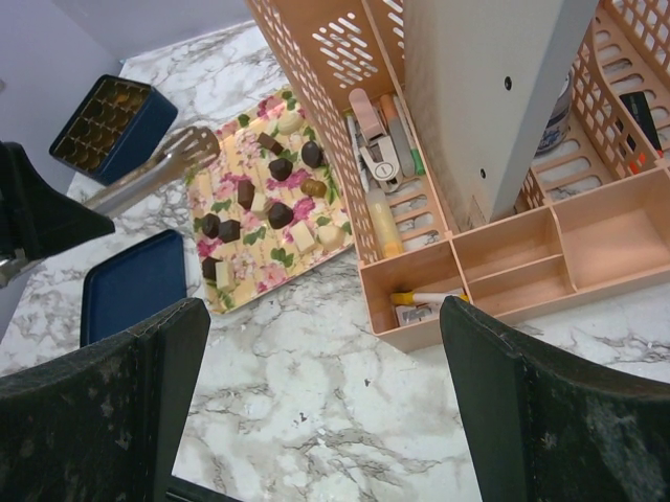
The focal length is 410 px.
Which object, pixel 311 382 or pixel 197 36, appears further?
pixel 197 36

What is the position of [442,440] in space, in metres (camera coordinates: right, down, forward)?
(0.094, 0.168, 0.367)

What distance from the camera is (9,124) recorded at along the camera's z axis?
0.722m

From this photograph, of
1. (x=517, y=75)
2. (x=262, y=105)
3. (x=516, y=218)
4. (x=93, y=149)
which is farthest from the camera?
(x=93, y=149)

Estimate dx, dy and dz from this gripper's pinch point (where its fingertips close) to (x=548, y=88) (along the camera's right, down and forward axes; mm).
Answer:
(120, -110, 72)

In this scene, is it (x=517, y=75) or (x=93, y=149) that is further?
(x=93, y=149)

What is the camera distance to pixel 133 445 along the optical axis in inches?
3.79

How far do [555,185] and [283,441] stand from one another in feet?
1.255

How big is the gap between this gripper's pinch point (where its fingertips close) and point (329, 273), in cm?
32.8

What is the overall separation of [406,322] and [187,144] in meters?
0.310

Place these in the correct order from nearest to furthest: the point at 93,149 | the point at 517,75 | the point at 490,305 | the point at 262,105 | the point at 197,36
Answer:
the point at 517,75, the point at 490,305, the point at 262,105, the point at 93,149, the point at 197,36

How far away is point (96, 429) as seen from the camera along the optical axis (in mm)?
82

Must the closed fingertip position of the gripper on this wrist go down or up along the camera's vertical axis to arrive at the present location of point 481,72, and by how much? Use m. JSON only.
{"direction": "up", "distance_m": 0.143}

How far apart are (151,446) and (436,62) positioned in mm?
359

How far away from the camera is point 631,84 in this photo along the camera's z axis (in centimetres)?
41.6

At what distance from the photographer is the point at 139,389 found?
0.327ft

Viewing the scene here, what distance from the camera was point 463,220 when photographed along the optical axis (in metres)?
0.402

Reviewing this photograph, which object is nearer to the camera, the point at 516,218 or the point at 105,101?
the point at 516,218

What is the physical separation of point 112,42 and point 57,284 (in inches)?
20.85

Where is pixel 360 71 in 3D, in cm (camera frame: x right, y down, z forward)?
(2.6, -21.6, 48.3)

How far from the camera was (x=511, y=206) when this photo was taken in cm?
32.4

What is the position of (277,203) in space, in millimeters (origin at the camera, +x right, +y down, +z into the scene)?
(-76, -64, 517)

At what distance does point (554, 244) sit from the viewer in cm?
33.9

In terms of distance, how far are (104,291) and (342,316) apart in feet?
1.315

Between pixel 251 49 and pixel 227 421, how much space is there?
1.948 ft

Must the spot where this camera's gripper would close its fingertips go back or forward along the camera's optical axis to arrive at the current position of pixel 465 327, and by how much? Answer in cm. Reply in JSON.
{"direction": "back", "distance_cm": 2.9}

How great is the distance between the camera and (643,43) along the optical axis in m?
0.413
